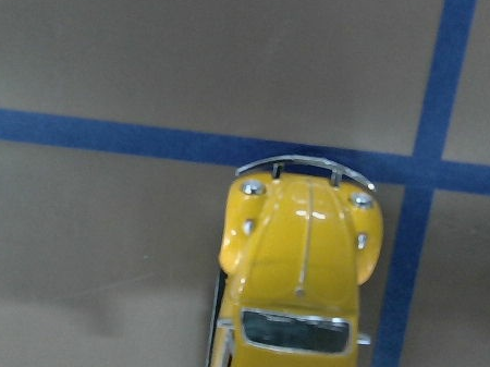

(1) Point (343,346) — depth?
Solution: Close to 14.0 cm.
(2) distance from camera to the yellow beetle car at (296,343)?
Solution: It's about 13.9 cm away.
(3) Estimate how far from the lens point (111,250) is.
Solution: Looks like 17.2 cm.
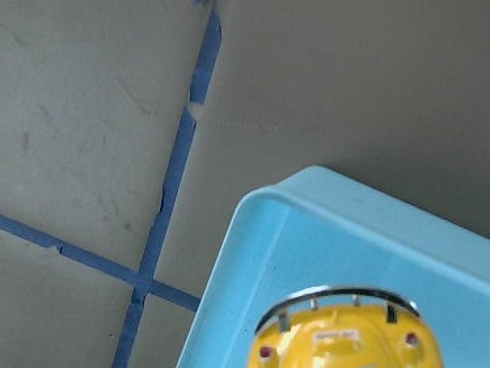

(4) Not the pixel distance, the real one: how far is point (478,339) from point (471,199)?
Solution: Close to 8.3 cm.
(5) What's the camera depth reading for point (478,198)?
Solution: Close to 31.2 cm.
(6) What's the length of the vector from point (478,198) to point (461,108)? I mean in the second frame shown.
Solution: Straight line: 4.9 cm.
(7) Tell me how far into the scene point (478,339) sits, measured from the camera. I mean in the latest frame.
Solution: 32.9 cm or so.
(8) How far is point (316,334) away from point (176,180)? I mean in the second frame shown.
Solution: Straight line: 22.6 cm.
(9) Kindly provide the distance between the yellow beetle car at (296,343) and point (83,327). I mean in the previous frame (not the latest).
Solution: It comes to 8.2 cm.
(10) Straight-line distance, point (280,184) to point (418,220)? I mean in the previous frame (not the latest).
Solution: About 5.5 cm, straight-line.
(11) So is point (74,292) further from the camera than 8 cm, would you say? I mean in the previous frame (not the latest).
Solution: Yep
